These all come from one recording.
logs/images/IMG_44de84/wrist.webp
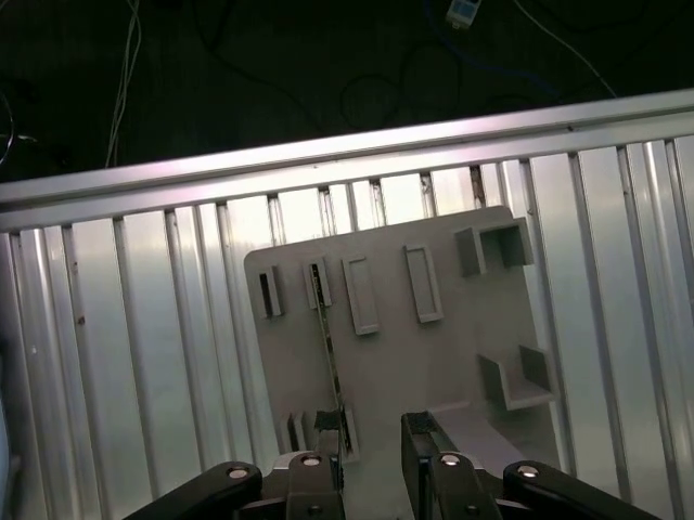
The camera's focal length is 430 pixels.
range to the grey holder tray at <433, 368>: 32.3 centimeters.
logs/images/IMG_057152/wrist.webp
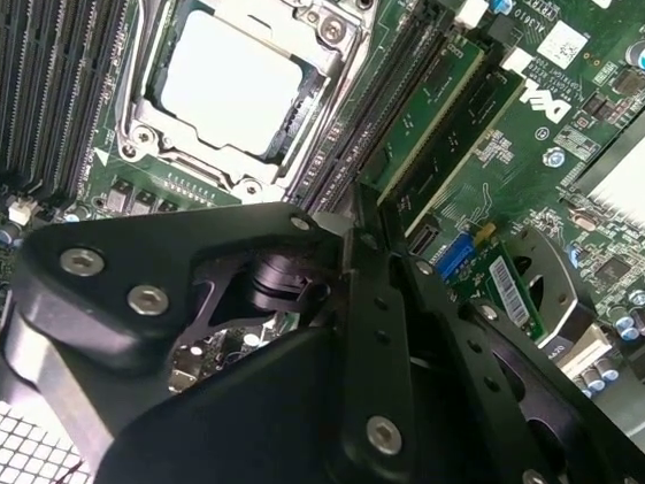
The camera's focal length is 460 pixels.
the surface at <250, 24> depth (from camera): 15.2 centimeters.
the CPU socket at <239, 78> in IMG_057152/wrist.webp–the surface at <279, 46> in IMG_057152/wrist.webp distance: 1.8 centimeters.
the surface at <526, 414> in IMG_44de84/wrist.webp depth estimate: 32.4 centimeters.
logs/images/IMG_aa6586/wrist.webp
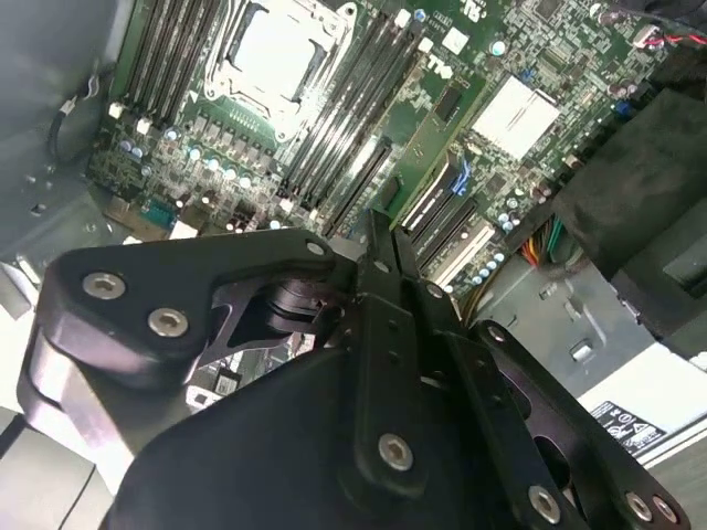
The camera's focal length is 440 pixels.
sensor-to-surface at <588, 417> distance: 10.1 centimeters.
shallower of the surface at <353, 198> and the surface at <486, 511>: The surface at <486, 511>.
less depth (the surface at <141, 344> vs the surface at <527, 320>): The surface at <141, 344>.
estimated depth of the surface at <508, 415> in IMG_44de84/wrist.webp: 32.4 centimeters.
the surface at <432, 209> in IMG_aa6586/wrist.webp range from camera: 33.4 centimeters.
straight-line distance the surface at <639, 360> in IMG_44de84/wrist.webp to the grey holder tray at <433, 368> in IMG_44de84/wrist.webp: 16.6 centimeters.
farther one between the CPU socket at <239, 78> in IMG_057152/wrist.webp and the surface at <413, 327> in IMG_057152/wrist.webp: The CPU socket at <239, 78> in IMG_057152/wrist.webp.
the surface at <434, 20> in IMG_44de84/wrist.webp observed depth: 116.2 centimeters.
